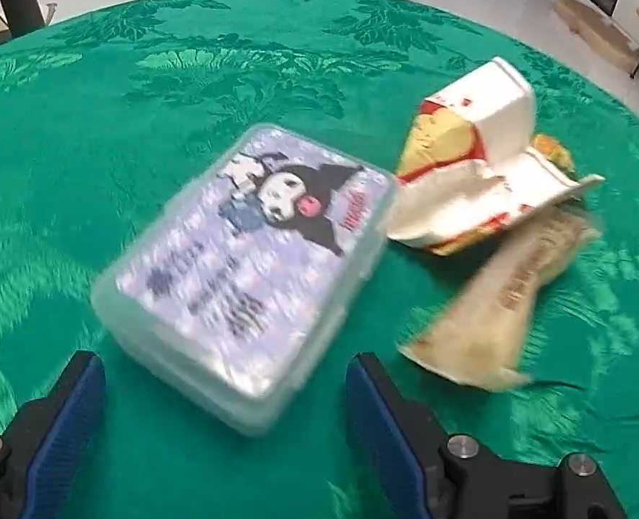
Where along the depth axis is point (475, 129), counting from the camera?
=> I'd say 155 mm.
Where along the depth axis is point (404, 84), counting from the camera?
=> I'd say 227 mm.
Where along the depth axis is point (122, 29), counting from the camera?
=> I'd say 237 mm.
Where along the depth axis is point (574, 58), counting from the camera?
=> I'd say 1416 mm.
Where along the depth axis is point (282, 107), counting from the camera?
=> I'd say 202 mm.
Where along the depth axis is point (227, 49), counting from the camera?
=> I'd say 228 mm.
